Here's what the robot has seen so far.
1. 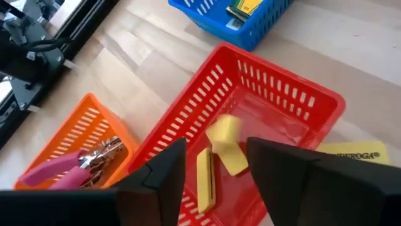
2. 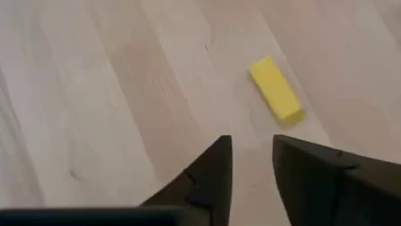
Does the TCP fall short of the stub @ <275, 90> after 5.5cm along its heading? Yes
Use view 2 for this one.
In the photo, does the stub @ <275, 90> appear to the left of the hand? No
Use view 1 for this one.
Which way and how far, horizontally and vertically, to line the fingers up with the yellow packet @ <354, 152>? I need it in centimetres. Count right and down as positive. (+11.2, +3.1)
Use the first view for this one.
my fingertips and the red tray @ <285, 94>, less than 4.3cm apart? No
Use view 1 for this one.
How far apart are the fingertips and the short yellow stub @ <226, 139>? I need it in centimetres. 8.6
